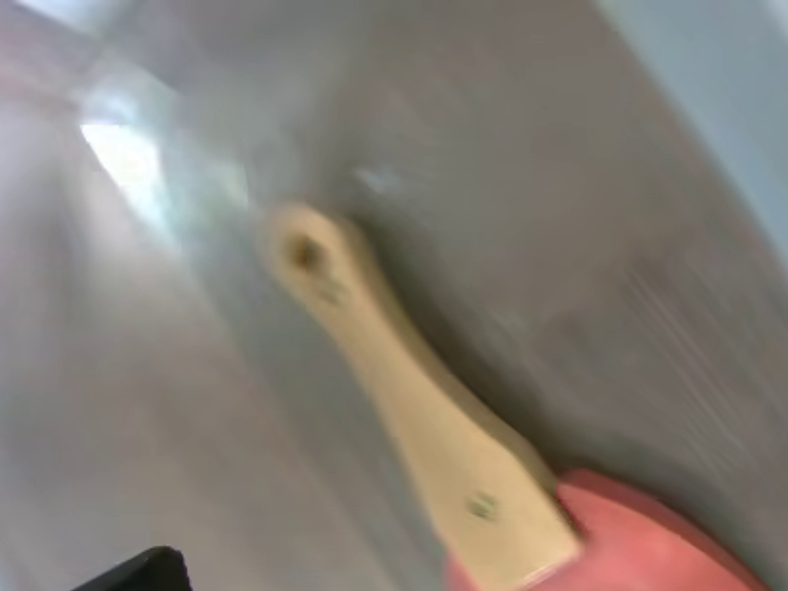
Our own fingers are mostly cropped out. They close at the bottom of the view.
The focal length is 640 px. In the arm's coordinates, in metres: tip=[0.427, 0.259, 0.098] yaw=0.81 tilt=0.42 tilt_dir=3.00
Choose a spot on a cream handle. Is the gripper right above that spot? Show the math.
Cream handle: pixel (482, 478)
Going straight down, the gripper lands at: (573, 436)
Offset right in the image ~ -0.021 m
Offset up in the image ~ -0.008 m
Image right, in the arm's axes = (cos(yaw), sin(yaw)) = (cos(0.81), sin(0.81)) = (0.689, 0.724)
Image up, in the arm's axes = (-sin(yaw), cos(yaw)) = (-0.724, 0.689)
Move = offset right * image right + offset up * image up = -0.021 * (0.689, 0.724) + (-0.008) * (-0.724, 0.689) = (-0.009, -0.021) m
Goal = tip + move = (0.427, 0.259) + (-0.009, -0.021) = (0.418, 0.238) m
Length of the move = sqrt((-0.009)**2 + (-0.021)**2) = 0.023 m
Lined up (within 0.02 m)? 0.023 >= 0.02, so no
